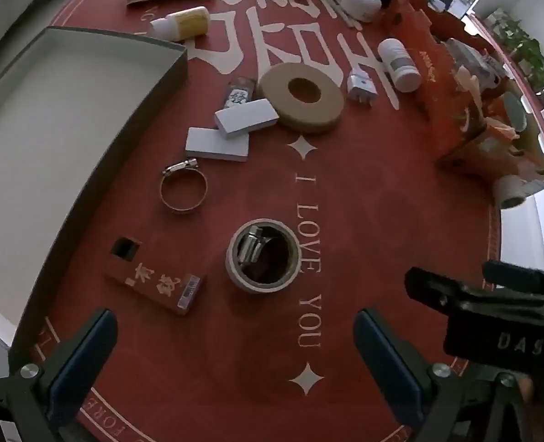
For the white bottle at (400,64) and the round tabletop at (378,239), how much farther from the camera is the first in millimeters? Answer in JSON. -> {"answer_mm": 43}
what depth is the hose clamp at (184,188) at
I need it in millimeters. Answer in JSON. -> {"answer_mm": 209}
Figure out the depth difference between the plug at (361,86) and the closer red matchbox-like pack at (159,284)
I need it in millimeters. Answer in JSON. -> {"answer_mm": 90}
Of the two, the point at (236,12) and the point at (424,265), which is closest to the camera? Answer in JSON. -> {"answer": "point at (424,265)"}
